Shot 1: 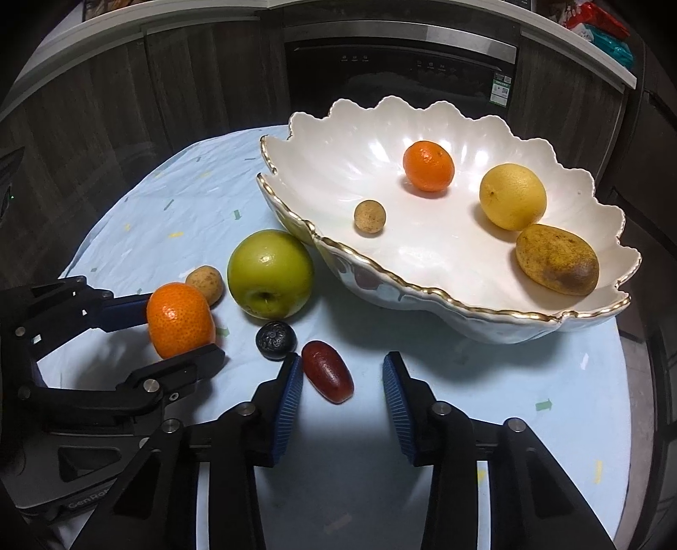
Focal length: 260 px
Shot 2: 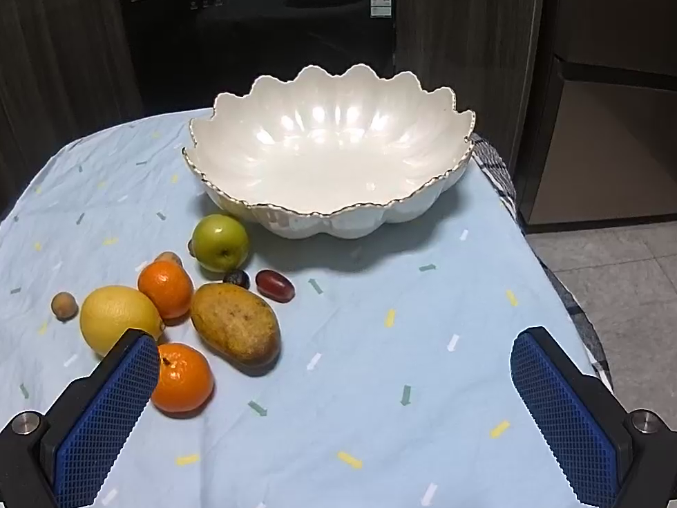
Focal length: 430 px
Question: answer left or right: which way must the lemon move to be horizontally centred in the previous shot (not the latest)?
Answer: left

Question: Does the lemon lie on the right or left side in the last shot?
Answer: left

